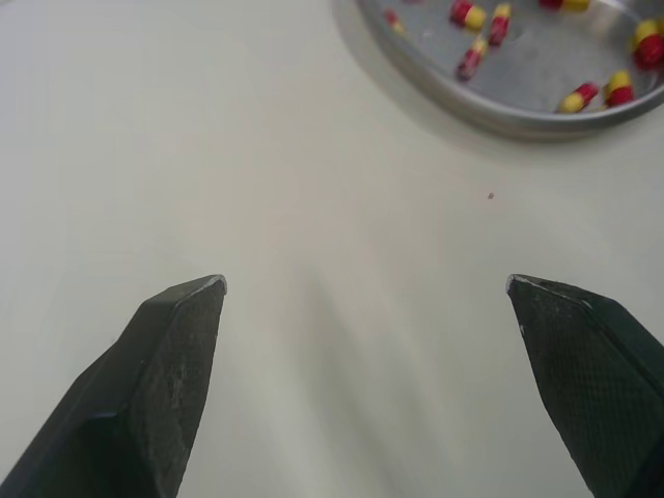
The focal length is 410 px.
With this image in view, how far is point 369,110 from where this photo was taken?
0.654 feet

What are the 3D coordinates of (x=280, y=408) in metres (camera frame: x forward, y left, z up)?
(0.159, 0.021, -0.061)

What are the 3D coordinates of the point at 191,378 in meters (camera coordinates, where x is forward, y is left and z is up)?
(0.078, 0.027, -0.024)

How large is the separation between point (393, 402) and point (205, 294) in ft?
0.317

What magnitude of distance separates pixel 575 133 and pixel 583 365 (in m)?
0.131

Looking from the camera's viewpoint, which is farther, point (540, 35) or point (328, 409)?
point (540, 35)

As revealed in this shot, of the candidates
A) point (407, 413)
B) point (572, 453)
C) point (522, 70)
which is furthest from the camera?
point (522, 70)

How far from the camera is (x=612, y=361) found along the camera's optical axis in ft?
0.216

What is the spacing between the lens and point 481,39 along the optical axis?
20.1 cm

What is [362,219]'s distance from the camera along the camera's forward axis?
0.181m

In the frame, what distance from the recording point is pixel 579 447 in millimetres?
75

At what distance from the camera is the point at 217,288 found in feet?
0.325

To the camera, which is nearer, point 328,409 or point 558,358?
point 558,358

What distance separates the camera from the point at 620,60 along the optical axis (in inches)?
7.35

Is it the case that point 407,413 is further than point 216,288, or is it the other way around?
point 407,413

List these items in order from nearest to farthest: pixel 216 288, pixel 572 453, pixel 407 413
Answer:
1. pixel 572 453
2. pixel 216 288
3. pixel 407 413

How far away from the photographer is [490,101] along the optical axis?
16.5cm

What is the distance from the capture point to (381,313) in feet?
0.550

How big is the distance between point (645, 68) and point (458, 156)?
0.092 metres

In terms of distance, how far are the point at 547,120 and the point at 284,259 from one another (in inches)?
4.72

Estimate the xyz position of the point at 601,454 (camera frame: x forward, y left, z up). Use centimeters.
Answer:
(6.9, -4.5, -3.5)

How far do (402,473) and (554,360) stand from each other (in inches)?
3.48
